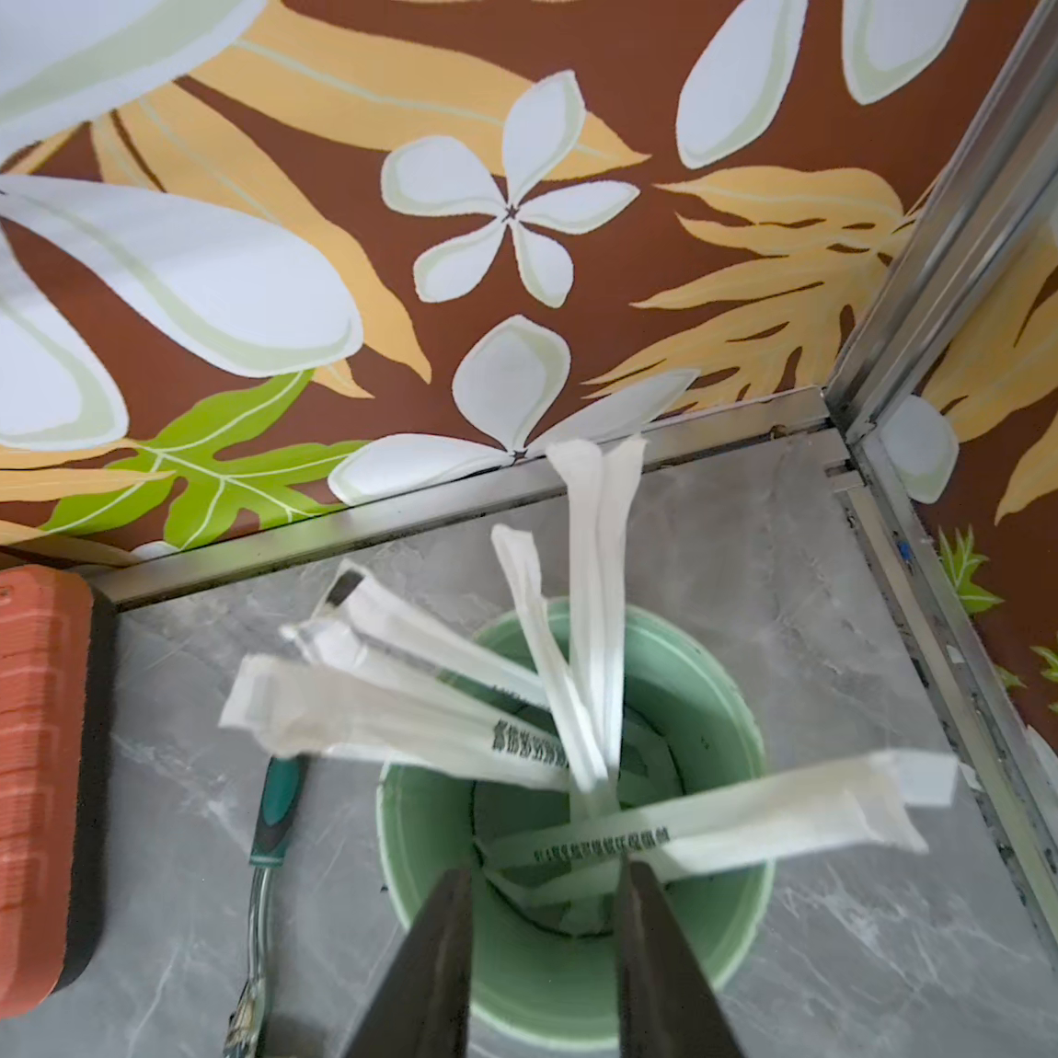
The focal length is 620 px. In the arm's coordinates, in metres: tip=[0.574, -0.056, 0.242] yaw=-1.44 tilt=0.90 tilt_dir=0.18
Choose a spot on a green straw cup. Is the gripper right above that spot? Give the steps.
Green straw cup: pixel (546, 994)
Where the gripper would land: (562, 874)
Error right in the picture ≈ -0.003 m
Error up in the picture ≈ -0.026 m
Picture right, in the arm's axes = (cos(yaw), sin(yaw)) = (cos(-1.44), sin(-1.44)) = (0.130, -0.991)
Picture up, in the arm's axes = (-sin(yaw), cos(yaw)) = (0.991, 0.130)
Move = error right × picture right + error up × picture up = -0.003 × (0.130, -0.991) + (-0.026) × (0.991, 0.130) = (-0.026, 0.000) m
Goal = tip + move = (0.574, -0.056) + (-0.026, 0.000) = (0.548, -0.056) m
Distance to move = √((-0.026)² + 0.000²) = 0.026 m
Lined up (within 0.02 m)? 0.026 ≥ 0.02, so no
